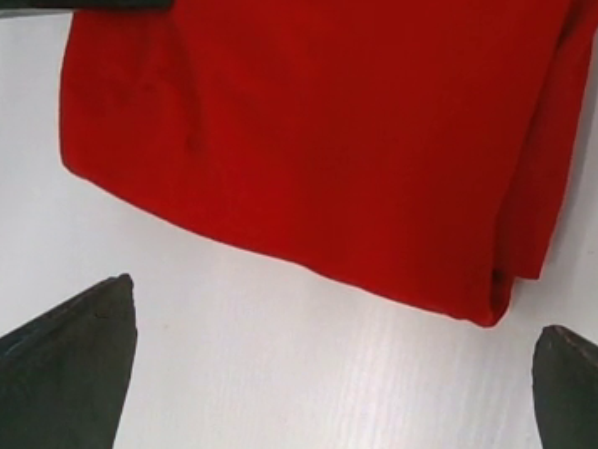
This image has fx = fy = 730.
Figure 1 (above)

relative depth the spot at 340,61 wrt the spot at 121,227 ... -9.4 centimeters
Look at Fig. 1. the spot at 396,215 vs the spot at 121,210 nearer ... The spot at 396,215
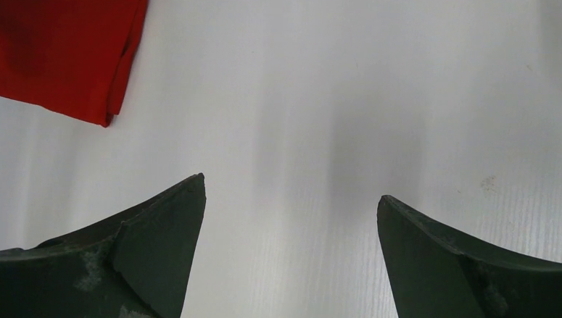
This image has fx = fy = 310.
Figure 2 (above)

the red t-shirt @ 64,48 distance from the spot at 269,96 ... 30.5 centimeters
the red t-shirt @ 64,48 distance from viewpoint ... 42.7 centimeters
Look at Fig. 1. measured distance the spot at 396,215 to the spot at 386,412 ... 8.3 centimeters
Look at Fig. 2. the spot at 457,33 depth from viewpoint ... 25.2 centimeters
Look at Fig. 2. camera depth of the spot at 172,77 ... 39.3 centimeters
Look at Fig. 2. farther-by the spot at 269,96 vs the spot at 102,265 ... 25.3 centimeters
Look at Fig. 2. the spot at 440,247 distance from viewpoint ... 8.3 centimeters
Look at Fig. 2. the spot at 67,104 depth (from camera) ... 43.5 centimeters
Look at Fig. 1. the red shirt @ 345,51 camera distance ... 29.2 centimeters
